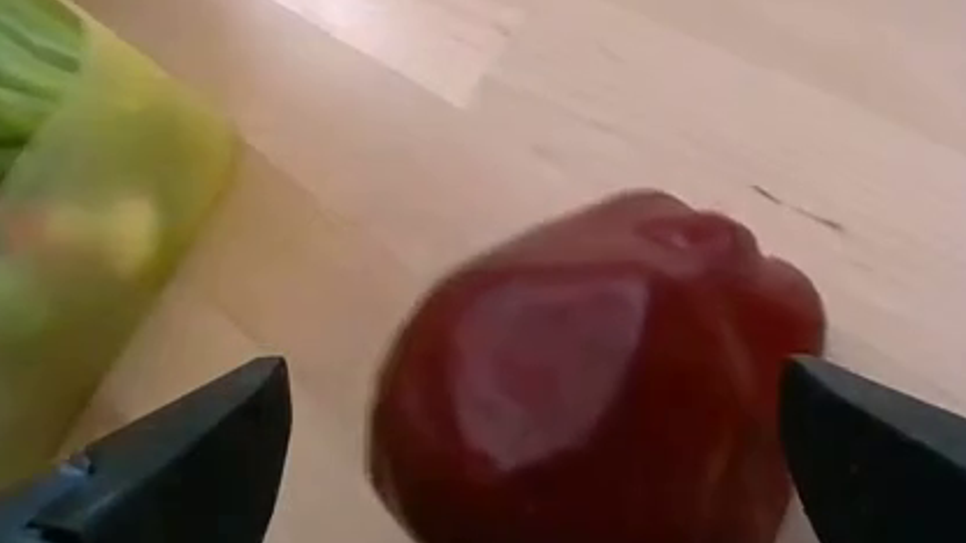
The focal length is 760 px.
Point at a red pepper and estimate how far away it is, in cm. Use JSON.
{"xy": [579, 472], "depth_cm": 10.9}
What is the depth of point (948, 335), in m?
0.152
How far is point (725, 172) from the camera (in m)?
0.180
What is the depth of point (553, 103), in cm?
20.6
